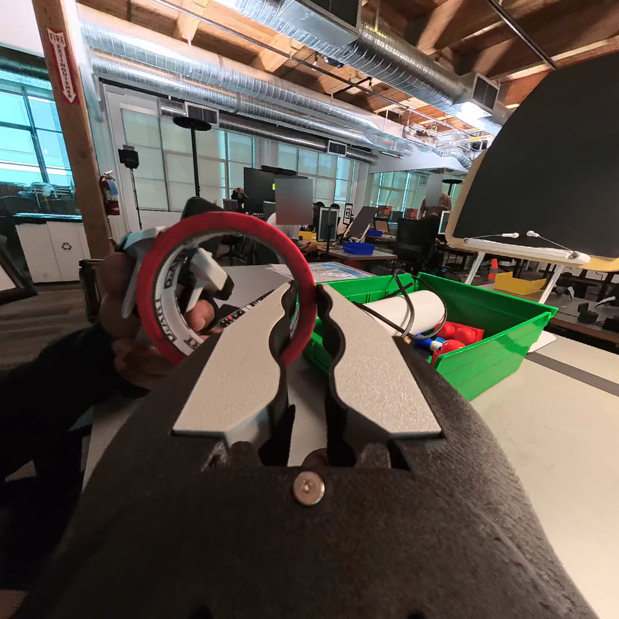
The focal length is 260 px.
Q1. how far apart the green bin @ column 496, row 361 and the table @ column 542, row 452
A1. 9cm

Q2. Is pixel column 209, row 487 nearer the camera than the green bin @ column 496, row 361, or is it the reverse?
A2. Pixel column 209, row 487

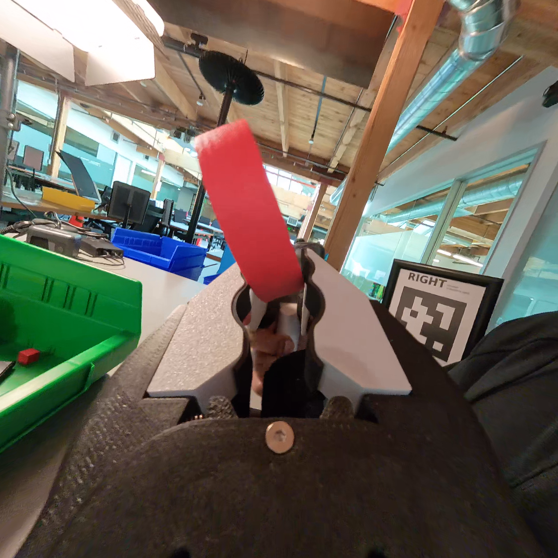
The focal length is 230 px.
Q3. how far apart pixel column 425, row 141 and the red roll @ column 247, row 211
A3. 458cm

Q4. Is the red roll @ column 247, row 211 nearer the camera than the green bin @ column 69, row 302, or is it the reverse?
A4. The red roll

